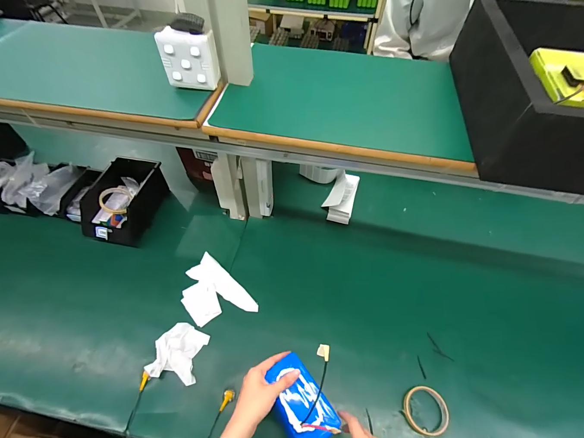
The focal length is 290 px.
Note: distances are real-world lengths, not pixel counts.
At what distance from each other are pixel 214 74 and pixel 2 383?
0.864 metres

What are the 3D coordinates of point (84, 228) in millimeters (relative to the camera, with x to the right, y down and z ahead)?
(-611, 27, 843)

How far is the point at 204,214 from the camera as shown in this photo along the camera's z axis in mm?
942

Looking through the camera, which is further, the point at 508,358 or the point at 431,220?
the point at 431,220

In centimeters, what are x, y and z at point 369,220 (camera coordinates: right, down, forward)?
(25.9, 0.5, 95.5)

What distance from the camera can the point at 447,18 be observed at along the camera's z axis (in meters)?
0.951

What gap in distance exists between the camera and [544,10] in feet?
1.737

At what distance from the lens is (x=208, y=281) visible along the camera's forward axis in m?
0.784

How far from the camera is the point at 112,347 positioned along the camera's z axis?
70.0 centimetres

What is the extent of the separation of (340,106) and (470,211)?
68.6 centimetres

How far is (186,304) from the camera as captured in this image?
74.1 cm

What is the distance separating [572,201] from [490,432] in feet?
1.660

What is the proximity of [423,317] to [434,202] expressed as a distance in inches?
17.50

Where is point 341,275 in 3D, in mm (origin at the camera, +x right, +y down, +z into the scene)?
(139, 159, 807)

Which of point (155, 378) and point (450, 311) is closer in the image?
point (155, 378)

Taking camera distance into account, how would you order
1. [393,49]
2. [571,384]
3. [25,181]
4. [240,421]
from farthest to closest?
1. [393,49]
2. [25,181]
3. [571,384]
4. [240,421]

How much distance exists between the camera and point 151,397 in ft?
2.082

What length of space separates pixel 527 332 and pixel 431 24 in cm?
99.5

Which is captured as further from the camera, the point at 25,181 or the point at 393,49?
the point at 393,49

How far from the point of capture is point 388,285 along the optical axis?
2.554 feet

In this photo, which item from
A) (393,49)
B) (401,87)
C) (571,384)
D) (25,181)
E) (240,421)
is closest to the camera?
(240,421)

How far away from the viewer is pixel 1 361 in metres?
0.686

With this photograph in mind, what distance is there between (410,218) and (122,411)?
954mm
